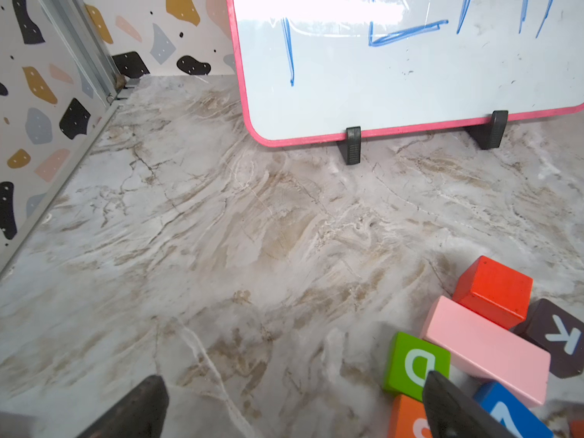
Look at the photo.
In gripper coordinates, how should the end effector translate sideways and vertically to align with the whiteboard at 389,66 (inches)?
Move the gripper 3.3 inches right and 4.4 inches up.
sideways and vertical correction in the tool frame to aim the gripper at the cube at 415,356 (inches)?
To line the gripper up with the cube at 415,356 in its own frame, it should move 2.6 inches right and 1.1 inches down.
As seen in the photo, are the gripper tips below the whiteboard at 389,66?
Yes.
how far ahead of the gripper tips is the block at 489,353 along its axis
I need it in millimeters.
Around 37 millimeters forward.
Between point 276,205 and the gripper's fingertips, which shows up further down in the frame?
The gripper's fingertips are further down in the frame.
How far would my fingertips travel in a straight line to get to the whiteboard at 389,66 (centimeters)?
Close to 24.5 centimeters.
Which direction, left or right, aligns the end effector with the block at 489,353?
Pretty sure it's right.
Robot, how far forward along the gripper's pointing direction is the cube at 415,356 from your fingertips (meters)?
0.037 meters more.
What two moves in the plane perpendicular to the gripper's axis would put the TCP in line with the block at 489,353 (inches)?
To line the gripper up with the block at 489,353 in its own frame, it should move 4.2 inches right and 1.1 inches down.
